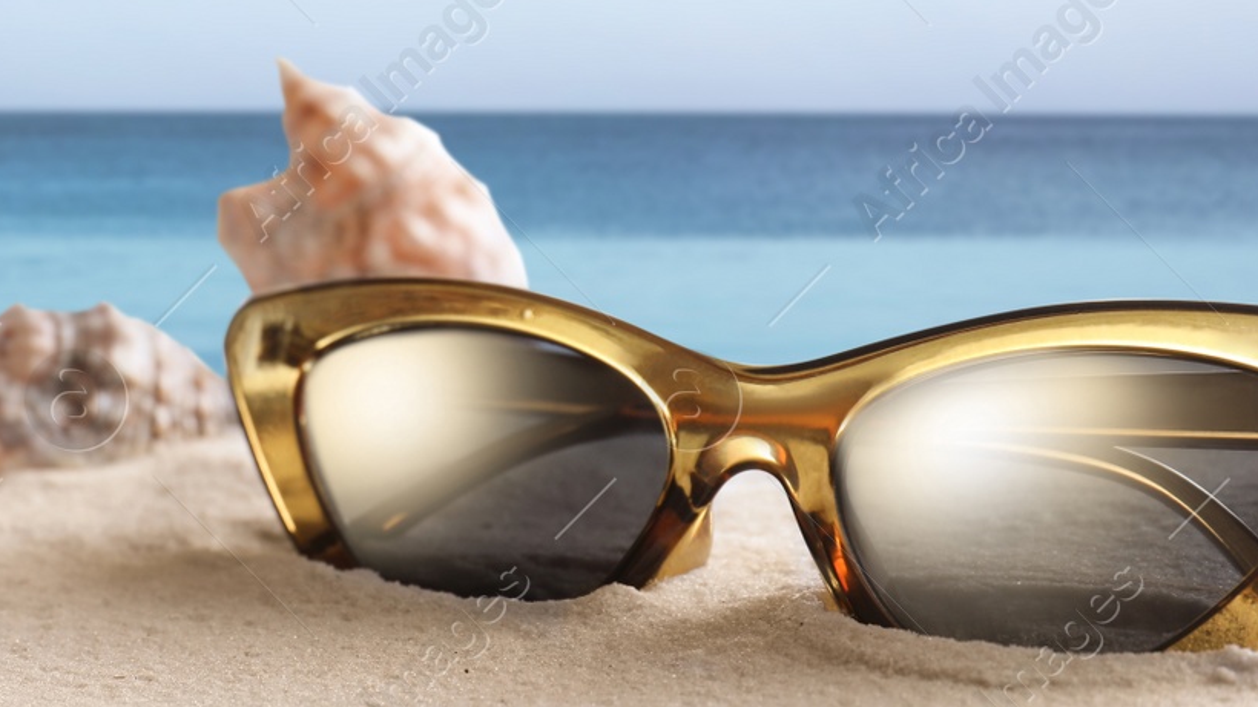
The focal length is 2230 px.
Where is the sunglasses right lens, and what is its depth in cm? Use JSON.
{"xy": [1077, 493], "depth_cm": 23.2}
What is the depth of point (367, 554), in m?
0.268
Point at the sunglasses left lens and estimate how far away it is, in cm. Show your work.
Location: (480, 459)
Edges: (304, 419), (657, 497)
Apparent size = sqrt((657 - 304)**2 + (497 - 419)**2) = 362 px
Actual size ~ 4.2 cm
Distance = focal length * actual size / apparent size = 2230 * 4.2 / 362 = 25.9 cm
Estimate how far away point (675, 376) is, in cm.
24.6
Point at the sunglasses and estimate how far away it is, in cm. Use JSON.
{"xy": [869, 459], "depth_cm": 23.8}
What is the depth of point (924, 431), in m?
0.236
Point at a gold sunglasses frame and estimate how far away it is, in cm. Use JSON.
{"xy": [816, 397], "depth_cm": 23.8}
